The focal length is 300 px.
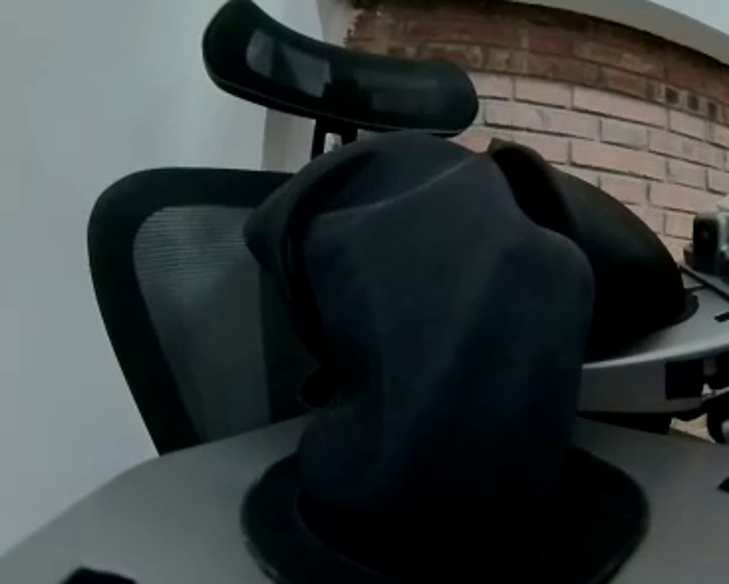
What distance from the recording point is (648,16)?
0.248 m

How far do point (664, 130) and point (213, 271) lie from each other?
0.859 meters

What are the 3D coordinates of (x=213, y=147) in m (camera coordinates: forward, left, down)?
(0.342, 0.195, -0.170)

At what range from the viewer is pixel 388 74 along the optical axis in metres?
0.356

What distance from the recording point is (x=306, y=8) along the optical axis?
392 mm

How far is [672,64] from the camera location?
318 mm

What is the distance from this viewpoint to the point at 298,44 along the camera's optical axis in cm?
32.5

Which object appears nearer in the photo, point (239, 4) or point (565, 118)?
point (239, 4)

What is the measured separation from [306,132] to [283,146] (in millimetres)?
81

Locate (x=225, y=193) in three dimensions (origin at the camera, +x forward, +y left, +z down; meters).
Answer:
(0.309, 0.152, -0.100)

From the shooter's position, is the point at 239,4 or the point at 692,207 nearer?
the point at 239,4

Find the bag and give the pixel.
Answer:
[436,314]

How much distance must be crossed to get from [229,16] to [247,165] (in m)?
0.188

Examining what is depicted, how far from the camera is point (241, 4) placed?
244 millimetres

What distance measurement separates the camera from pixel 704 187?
0.375 metres

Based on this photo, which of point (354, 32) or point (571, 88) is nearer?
point (571, 88)

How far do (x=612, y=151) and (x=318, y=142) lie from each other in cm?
56.6

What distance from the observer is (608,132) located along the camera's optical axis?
0.416m
